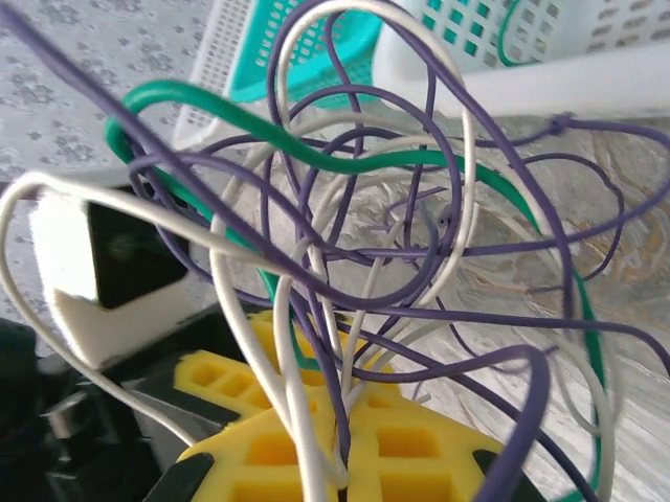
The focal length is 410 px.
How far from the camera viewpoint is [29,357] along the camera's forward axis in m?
0.168

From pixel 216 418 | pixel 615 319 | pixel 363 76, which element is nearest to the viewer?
pixel 216 418

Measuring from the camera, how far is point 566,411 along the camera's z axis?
0.634ft

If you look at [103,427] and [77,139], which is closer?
[103,427]

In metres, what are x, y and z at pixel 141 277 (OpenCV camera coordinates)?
(-0.066, 0.009, 0.137)

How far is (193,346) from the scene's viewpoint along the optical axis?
6.05 inches

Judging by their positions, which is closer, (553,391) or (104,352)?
(104,352)

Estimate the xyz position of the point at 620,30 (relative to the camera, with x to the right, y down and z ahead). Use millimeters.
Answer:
(148, -115, 211)

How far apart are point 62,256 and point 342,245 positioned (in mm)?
264

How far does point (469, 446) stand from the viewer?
0.064 m

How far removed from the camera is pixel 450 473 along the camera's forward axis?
0.189 ft

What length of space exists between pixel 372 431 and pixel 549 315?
0.576 feet

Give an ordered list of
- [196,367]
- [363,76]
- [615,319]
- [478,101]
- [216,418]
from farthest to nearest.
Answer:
[363,76], [615,319], [478,101], [196,367], [216,418]

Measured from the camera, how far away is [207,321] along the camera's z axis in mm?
161

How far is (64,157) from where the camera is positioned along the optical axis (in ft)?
1.882

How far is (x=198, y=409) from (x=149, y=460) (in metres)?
0.050

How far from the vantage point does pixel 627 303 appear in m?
0.184

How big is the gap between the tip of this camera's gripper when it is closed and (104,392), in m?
0.084

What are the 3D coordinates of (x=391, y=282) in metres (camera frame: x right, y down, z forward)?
(0.042, 0.024, 0.314)

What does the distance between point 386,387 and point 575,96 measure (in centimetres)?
9.9

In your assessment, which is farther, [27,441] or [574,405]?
[574,405]

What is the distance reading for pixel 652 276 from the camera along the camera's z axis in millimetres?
179

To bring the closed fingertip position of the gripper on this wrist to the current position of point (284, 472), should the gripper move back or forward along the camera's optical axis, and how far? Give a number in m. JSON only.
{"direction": "back", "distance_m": 0.035}

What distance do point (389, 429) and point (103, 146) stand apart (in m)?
0.660

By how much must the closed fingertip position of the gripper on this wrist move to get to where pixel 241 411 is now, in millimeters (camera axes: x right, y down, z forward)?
(-26, 6, 13)

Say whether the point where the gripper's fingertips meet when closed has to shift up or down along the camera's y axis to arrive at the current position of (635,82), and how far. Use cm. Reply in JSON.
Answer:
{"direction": "up", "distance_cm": 7.9}

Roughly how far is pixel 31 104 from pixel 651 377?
0.709 metres
